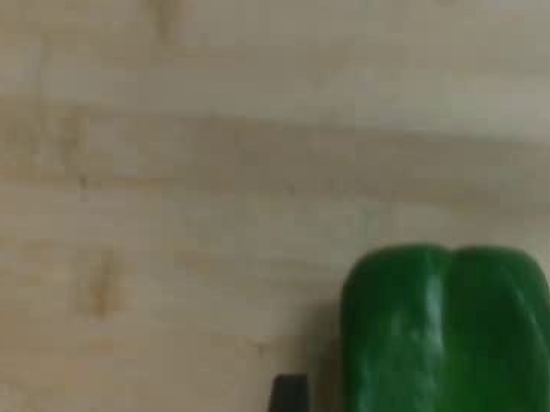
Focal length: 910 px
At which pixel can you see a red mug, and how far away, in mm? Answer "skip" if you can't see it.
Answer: skip
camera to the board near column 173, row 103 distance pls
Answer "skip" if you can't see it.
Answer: About 302 mm.
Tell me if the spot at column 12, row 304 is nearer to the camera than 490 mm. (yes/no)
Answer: Yes.
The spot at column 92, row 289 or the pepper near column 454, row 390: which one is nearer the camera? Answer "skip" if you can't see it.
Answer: The pepper near column 454, row 390.
